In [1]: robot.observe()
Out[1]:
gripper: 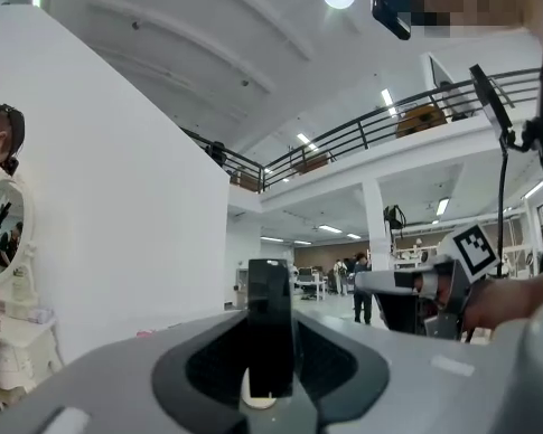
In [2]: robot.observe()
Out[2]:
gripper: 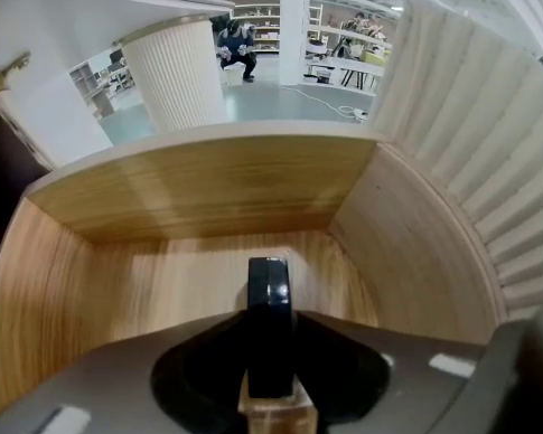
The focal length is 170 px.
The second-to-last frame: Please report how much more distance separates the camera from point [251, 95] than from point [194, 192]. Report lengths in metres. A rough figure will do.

Approx. 3.4 m.

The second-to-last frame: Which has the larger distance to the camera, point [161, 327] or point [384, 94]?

Point [384, 94].

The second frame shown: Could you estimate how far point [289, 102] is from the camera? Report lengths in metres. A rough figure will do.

Approx. 1.5 m.

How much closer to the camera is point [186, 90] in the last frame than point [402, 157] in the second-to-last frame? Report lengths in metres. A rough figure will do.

1.6 m.

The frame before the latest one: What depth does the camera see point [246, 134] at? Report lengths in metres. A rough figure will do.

Approx. 5.5 m.

